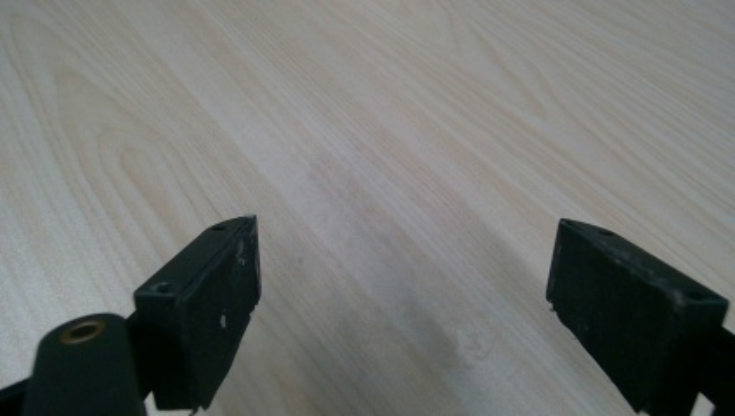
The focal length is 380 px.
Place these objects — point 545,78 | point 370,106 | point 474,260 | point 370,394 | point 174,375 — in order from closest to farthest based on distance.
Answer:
point 174,375, point 370,394, point 474,260, point 370,106, point 545,78

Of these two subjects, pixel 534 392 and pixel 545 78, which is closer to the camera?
pixel 534 392

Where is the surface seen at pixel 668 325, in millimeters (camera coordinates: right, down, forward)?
(51, 20, 63)

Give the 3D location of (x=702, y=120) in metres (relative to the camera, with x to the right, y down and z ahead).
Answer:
(0.183, -0.048, 0.204)

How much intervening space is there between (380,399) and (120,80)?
161mm

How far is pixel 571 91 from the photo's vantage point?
0.652 ft

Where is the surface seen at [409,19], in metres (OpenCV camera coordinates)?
(0.024, -0.103, 0.207)

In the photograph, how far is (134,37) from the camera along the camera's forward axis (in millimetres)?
169

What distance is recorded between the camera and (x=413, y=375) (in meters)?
0.120

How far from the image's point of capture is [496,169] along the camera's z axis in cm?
16.6

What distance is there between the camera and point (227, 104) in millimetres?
159

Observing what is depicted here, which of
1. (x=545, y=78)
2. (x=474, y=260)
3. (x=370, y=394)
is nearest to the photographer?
(x=370, y=394)

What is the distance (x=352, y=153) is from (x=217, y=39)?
0.288 feet

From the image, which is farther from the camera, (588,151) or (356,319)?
(588,151)

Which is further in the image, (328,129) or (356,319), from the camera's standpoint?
(328,129)

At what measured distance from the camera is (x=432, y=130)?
0.559 ft

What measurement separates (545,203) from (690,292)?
101mm

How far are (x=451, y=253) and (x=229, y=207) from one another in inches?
3.31

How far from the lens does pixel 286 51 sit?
0.180 m

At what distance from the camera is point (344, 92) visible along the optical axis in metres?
0.173

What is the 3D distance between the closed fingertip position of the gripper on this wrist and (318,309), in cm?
3.9

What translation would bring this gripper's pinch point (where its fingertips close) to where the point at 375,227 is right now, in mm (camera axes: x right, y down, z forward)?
(-6, 1, 30)

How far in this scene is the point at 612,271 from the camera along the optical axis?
75 millimetres

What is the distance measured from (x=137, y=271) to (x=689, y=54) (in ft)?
1.043

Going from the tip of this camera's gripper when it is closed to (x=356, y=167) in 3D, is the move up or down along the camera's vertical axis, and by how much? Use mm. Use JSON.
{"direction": "up", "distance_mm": 23}

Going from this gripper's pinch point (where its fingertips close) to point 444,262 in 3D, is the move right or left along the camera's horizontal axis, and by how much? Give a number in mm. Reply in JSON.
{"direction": "right", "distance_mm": 20}

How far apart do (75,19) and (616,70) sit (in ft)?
0.912
